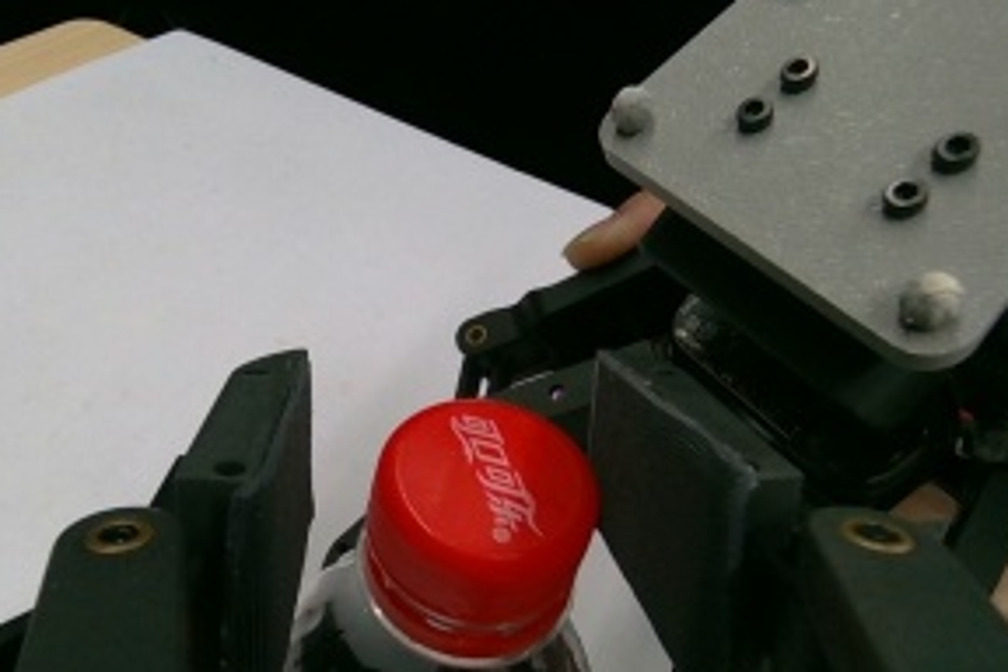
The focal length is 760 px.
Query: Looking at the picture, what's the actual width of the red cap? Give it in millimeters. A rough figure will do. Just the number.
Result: 29
